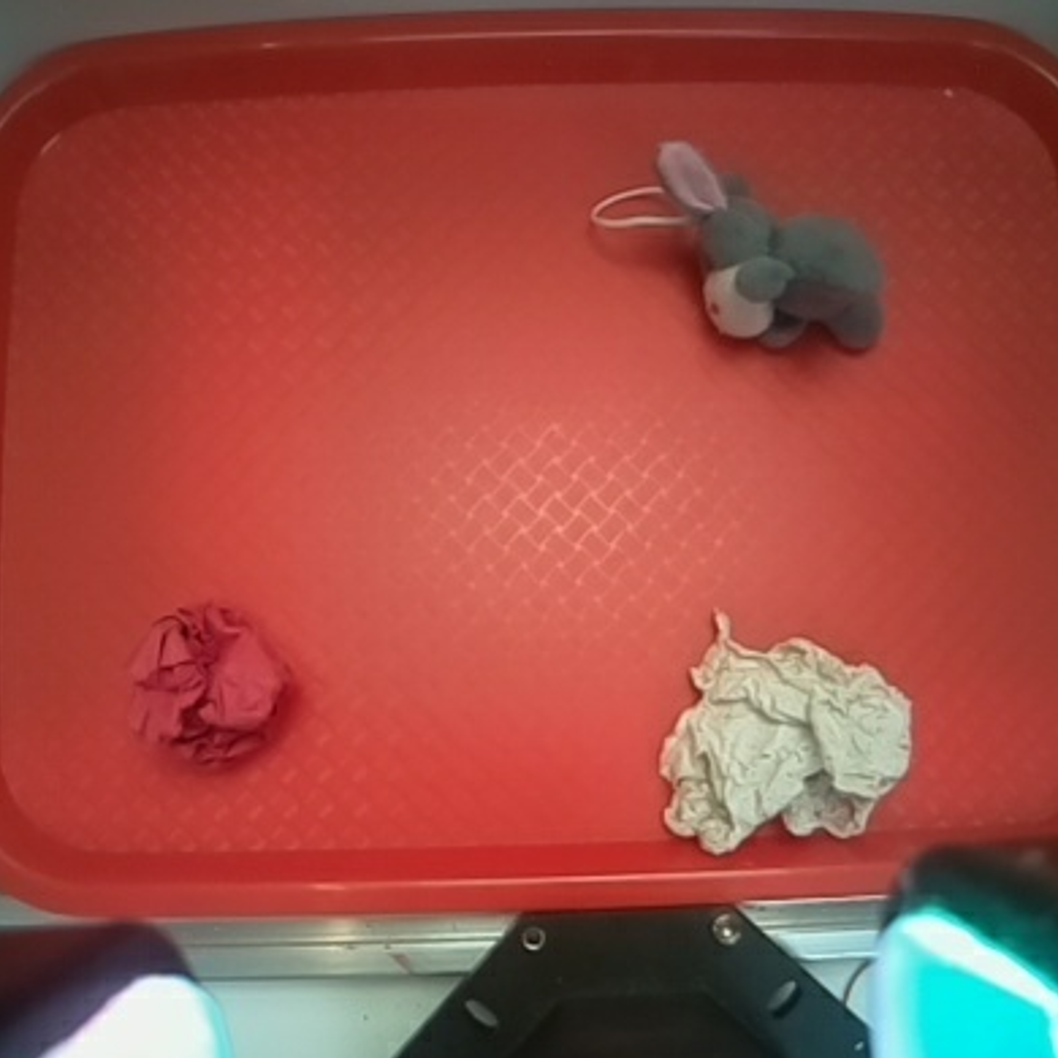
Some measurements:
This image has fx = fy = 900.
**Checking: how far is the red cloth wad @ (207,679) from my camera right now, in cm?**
29.6 centimetres

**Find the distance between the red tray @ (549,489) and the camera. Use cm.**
31.7 centimetres

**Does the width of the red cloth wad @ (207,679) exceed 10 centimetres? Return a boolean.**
false

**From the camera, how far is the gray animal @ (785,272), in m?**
0.302 metres

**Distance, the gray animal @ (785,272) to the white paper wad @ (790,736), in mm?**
158 millimetres

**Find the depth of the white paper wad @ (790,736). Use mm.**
300 millimetres

